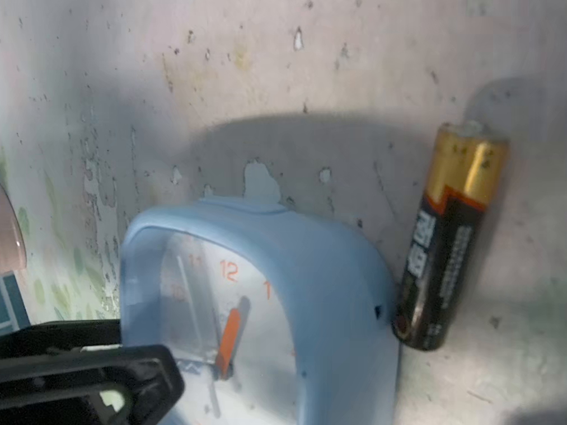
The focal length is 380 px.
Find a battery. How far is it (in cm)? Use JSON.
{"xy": [453, 240], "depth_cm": 8.2}
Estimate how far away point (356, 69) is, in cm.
9.8
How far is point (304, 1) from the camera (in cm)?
10.3
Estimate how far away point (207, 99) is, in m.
0.14
